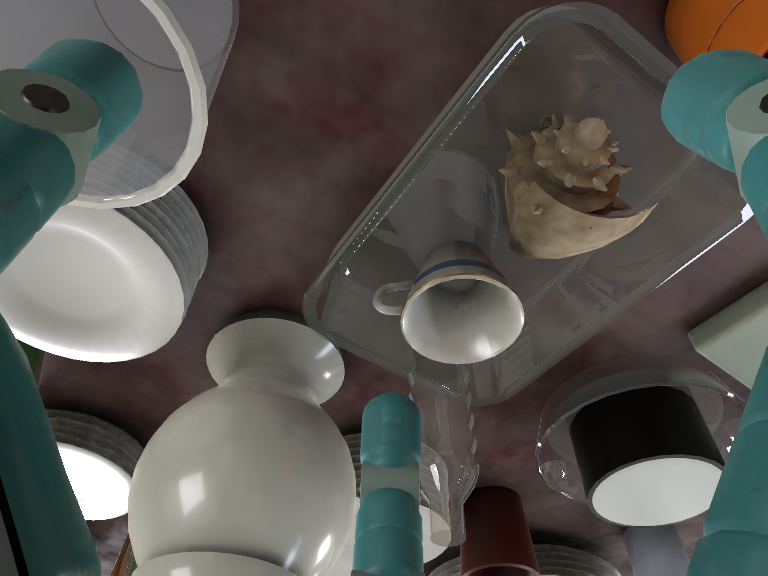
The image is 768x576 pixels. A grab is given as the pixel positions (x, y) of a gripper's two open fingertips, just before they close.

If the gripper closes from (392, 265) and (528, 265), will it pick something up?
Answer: Yes

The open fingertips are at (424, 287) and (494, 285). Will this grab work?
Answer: No

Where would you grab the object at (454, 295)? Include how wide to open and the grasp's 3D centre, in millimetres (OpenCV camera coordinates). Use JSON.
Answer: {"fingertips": [[394, 293], [524, 279]], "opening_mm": 90, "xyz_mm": [52, -1, 400]}

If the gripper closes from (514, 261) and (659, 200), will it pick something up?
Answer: No

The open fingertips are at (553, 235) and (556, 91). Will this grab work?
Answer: No

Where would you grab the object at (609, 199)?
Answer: [[492, 223], [647, 164]]

